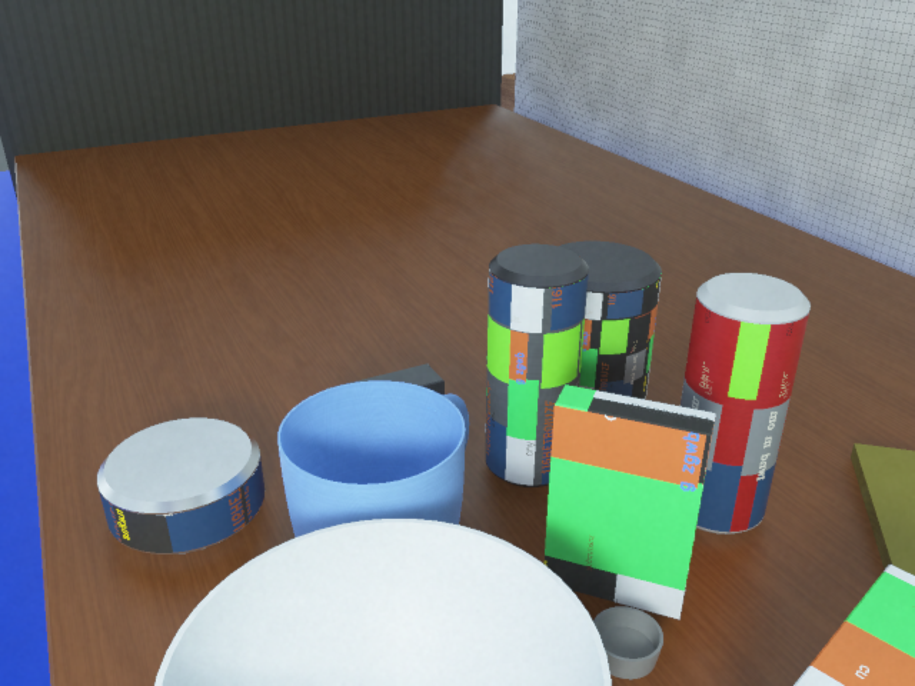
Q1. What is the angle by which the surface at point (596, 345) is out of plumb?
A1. 0 deg

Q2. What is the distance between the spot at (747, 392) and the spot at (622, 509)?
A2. 8.7 centimetres

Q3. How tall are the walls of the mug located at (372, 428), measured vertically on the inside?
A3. 7.1 centimetres

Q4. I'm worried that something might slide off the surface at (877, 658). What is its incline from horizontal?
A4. 0 deg

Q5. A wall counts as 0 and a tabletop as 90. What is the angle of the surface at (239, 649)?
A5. 23 deg

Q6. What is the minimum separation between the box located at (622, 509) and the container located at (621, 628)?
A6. 1.3 centimetres

